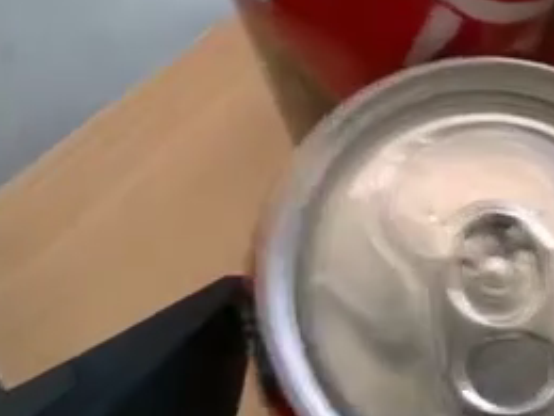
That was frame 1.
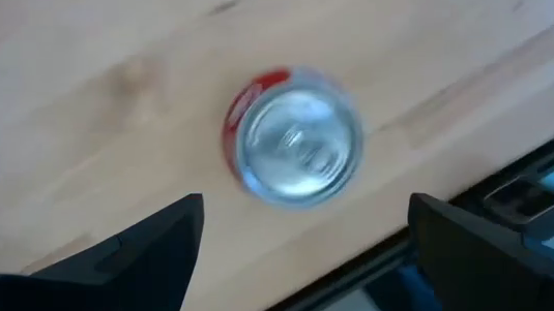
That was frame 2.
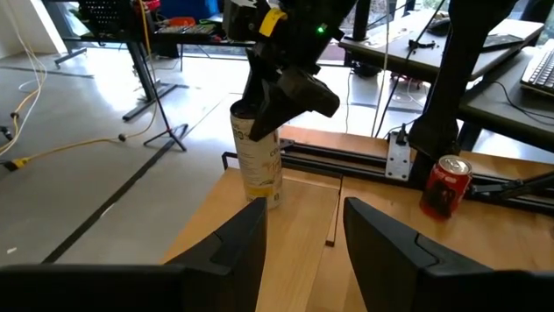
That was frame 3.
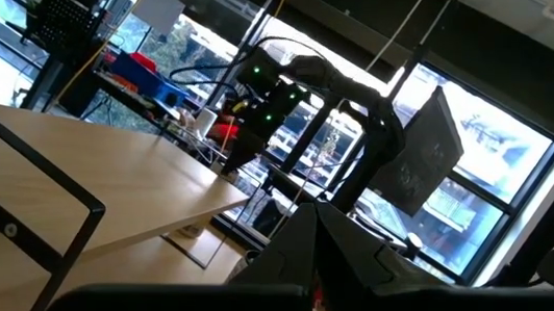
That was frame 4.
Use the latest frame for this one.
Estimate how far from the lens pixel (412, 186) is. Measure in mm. Close to 1258 mm.
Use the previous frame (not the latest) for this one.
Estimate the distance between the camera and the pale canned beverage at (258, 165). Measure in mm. I'd say 367 mm.
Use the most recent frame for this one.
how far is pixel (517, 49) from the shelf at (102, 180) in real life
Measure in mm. The distance is about 4124 mm.
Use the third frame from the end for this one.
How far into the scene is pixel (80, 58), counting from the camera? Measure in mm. It's 226 mm away.
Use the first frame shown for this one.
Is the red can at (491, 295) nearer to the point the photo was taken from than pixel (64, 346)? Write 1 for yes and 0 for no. 1
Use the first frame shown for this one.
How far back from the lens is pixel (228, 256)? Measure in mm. It's about 208 mm away.
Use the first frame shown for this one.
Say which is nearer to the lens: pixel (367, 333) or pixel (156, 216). I'd say pixel (367, 333).
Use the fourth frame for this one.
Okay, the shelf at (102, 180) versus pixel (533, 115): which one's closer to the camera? The shelf at (102, 180).
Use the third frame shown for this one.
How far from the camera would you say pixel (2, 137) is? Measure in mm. Pixel (2, 137) sits about 2483 mm away.
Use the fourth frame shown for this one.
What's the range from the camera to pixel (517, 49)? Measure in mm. That's 3328 mm.
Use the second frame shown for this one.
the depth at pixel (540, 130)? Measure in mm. Approximately 302 mm.
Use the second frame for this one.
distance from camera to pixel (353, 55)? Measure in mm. Roughly 257 mm.
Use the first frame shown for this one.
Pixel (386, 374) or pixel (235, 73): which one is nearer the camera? The nearer one is pixel (386, 374).
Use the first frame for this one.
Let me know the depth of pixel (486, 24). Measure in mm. Somewhere near 101 mm.
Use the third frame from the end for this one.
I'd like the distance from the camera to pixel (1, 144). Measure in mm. I'd say 231 mm.
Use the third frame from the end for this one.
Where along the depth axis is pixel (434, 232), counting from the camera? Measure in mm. The depth is 89 mm.
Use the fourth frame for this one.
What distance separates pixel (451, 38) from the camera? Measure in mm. Approximately 3418 mm.
